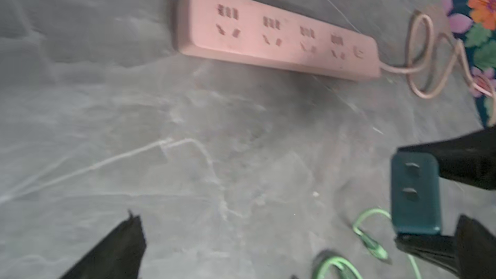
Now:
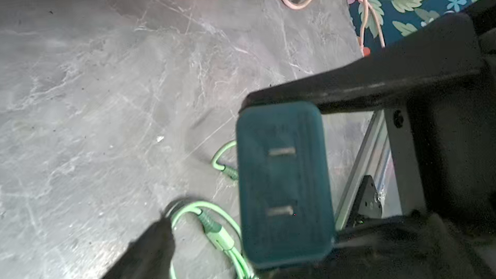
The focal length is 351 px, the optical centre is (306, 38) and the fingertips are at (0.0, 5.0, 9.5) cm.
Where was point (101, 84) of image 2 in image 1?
[283, 142]
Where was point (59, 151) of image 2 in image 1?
[257, 187]
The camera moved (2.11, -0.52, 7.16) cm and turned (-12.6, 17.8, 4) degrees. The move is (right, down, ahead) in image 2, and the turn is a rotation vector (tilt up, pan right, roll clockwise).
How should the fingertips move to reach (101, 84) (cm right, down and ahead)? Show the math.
Same point in image 1: (283, 142)
Lens distortion: small
Without the rotation = (283, 142) rotated by (12.6, -17.8, -4) degrees = (176, 71)
Disparity in x = 176 - 101 = 75 px
Pixels from centre = 176 - 306 = -130 px
Depth = (focal length × move right - pixels from centre × move ahead) / disparity = (351 × 2.11 - (-130) × 7.16) / 75 = (740.61 - (-930.8)) / 75 = 1671.41 / 75 = 22.3 cm
Right of the camera ≈ -13.0 cm
Down from the camera ≈ 2.7 cm
From the fingertips = (right, down, depth) - fingertips = (-13.0, 2.7, 22.3) - (0.0, 5.0, 9.5) = (-13.0, -2.3, 12.8) cm
Between the fingers? no
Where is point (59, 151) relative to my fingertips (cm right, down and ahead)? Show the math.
Same point in image 1: (257, 187)
Lens distortion: small
Without the rotation = (257, 187) rotated by (12.6, -17.8, -4) degrees = (153, 118)
Disparity in x = 153 - 59 = 94 px
Pixels from centre = 153 - 306 = -153 px
Depth = (focal length × move right - pixels from centre × move ahead) / disparity = (351 × 2.11 - (-153) × 7.16) / 94 = (740.61 - (-1095.48)) / 94 = 1836.09 / 94 = 19.5 cm
Right of the camera ≈ -13.7 cm
Down from the camera ≈ 5.9 cm
From the fingertips = (right, down, depth) - fingertips = (-13.7, 5.9, 19.5) - (0.0, 5.0, 9.5) = (-13.7, 0.9, 10.0) cm
Between the fingers? no
